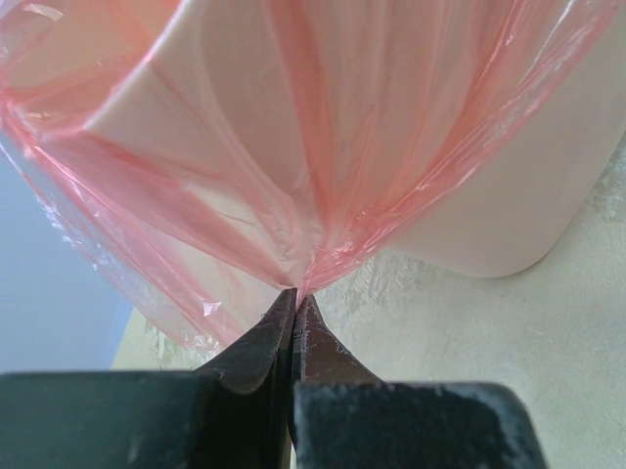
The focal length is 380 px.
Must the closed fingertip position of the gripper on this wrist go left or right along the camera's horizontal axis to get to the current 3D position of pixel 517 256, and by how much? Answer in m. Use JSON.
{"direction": "right", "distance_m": 0.134}

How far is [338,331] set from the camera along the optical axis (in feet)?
1.104

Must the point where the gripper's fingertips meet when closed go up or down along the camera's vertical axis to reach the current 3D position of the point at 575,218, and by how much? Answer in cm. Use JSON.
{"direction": "up", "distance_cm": 3.7}

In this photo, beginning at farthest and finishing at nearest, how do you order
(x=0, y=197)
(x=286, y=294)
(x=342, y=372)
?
(x=0, y=197) → (x=286, y=294) → (x=342, y=372)

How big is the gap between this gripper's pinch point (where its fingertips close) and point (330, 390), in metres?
0.115

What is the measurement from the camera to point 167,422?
0.031m

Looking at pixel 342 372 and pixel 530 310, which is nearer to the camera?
pixel 342 372

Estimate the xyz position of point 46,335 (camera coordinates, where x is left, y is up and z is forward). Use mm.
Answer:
(392, -141, 542)

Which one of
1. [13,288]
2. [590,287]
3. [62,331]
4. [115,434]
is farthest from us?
[62,331]

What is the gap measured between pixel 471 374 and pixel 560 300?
76mm

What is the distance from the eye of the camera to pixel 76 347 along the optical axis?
574 millimetres

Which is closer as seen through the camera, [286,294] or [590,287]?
[286,294]

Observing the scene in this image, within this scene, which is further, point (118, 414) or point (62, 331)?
point (62, 331)

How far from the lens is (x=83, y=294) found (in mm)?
560

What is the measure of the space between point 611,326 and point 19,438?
0.273m

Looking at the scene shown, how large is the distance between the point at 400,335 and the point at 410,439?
281mm

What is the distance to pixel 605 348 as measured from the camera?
0.218 metres

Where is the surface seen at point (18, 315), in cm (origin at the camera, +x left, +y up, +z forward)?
(40.8, -10.5, 51.1)

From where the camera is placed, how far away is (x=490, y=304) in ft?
0.862

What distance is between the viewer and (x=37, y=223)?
19.58 inches

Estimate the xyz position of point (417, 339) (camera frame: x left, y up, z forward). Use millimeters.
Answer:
(-75, -78, 290)

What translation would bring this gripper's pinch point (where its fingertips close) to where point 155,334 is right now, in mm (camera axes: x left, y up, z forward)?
(219, -110, 376)

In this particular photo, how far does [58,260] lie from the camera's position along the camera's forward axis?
525 millimetres

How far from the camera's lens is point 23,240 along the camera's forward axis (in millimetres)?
492

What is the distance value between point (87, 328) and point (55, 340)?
42 millimetres

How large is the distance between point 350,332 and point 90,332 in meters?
0.461

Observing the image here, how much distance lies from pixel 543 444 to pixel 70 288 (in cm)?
59.1
